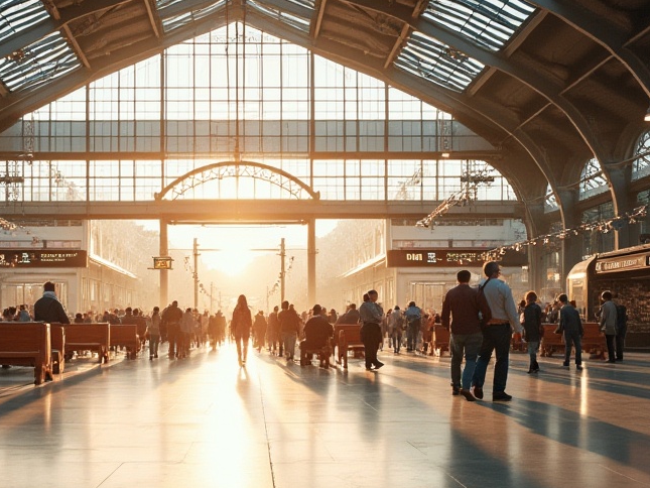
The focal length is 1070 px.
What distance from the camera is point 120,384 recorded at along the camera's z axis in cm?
1496

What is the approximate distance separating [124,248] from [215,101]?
33606 millimetres

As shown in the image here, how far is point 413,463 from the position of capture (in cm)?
652

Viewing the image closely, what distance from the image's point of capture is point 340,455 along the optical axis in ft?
22.6

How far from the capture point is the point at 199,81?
45.0m

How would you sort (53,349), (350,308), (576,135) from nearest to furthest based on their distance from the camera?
1. (53,349)
2. (350,308)
3. (576,135)

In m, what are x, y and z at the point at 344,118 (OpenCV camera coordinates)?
(0.79, -5.33, 45.39)

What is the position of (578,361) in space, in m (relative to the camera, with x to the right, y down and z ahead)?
(4.56, 2.11, 19.75)

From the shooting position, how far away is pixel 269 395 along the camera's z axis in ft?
41.4

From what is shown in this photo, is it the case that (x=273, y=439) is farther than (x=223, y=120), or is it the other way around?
(x=223, y=120)

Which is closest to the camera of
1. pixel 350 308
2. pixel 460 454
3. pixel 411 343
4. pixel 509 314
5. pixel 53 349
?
pixel 460 454

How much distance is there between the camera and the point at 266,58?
45.2m

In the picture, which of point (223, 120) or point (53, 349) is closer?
point (53, 349)

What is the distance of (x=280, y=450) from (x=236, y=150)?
37.5 meters

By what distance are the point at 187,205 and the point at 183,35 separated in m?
7.00

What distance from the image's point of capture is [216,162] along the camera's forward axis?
146ft

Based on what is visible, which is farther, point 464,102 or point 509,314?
point 464,102

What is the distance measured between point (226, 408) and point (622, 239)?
2881 centimetres

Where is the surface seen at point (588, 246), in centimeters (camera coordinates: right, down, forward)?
(1000, 8, 4179)

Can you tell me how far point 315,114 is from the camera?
4547cm

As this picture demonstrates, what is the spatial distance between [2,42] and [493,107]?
1854 cm

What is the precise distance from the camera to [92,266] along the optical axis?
195 ft

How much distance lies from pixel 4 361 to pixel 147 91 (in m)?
31.5
